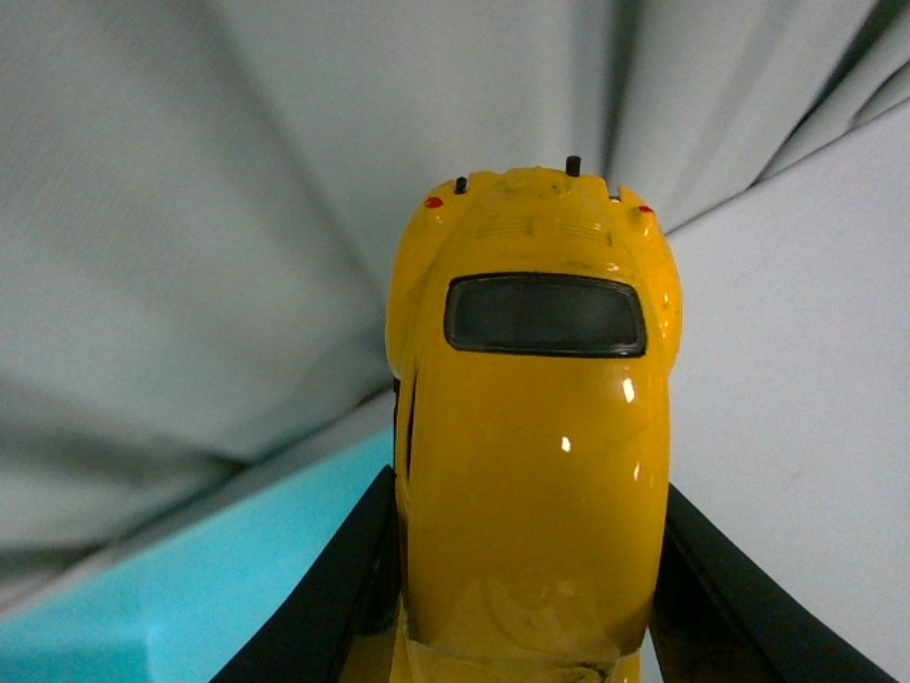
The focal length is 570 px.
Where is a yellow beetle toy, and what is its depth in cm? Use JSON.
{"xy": [535, 319], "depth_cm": 7.2}
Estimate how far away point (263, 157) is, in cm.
15.8
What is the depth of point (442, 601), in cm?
7.3
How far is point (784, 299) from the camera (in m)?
0.359
